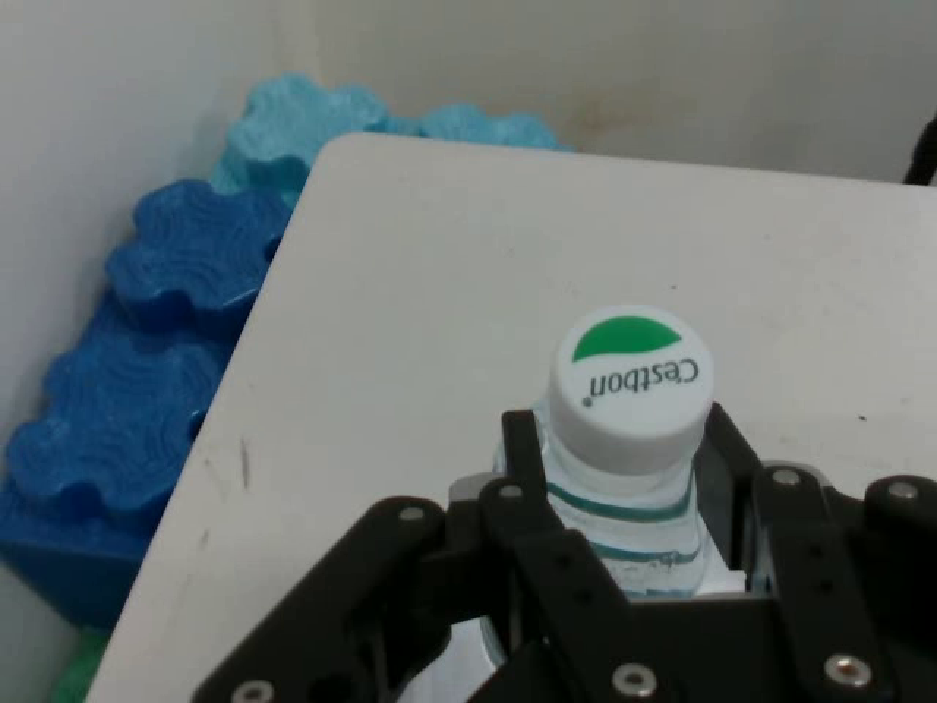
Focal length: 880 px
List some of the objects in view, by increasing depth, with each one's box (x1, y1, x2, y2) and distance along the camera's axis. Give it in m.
- blue plastic stepping stone: [6, 296, 231, 535]; 0.544 m
- blue plastic stepping stone: [0, 480, 151, 630]; 0.568 m
- blue plastic stepping stone: [105, 180, 291, 340]; 0.631 m
- green plastic object: [51, 630, 110, 703]; 0.659 m
- blue plastic stepping stone: [420, 104, 568, 151]; 0.762 m
- light blue plastic object: [209, 75, 572, 208]; 0.762 m
- blue plastic stepping stone: [224, 73, 389, 193]; 0.762 m

